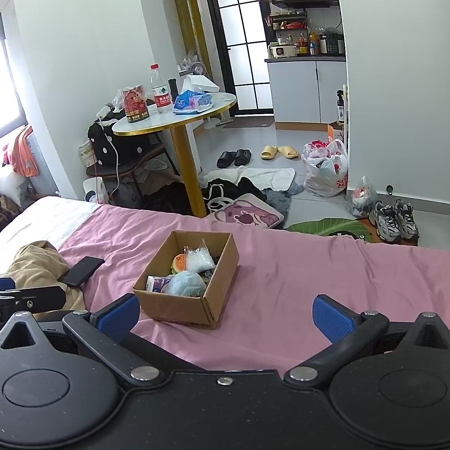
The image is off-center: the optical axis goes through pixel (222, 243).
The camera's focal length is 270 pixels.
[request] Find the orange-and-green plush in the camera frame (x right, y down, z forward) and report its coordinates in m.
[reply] (-0.103, 0.073, 0.595)
